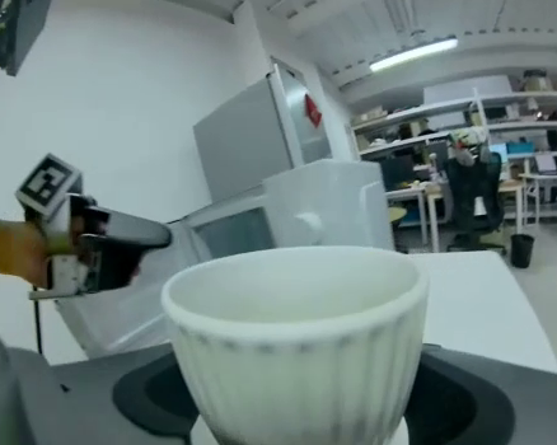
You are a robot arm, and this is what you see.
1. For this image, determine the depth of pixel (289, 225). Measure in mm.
251 mm.
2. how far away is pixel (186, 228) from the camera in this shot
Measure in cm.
48.5 cm.
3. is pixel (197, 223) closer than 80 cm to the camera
Yes.
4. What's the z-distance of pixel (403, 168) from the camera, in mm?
2306 mm.
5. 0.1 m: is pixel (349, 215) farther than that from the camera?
Yes.
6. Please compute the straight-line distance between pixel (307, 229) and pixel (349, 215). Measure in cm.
5.3 cm.
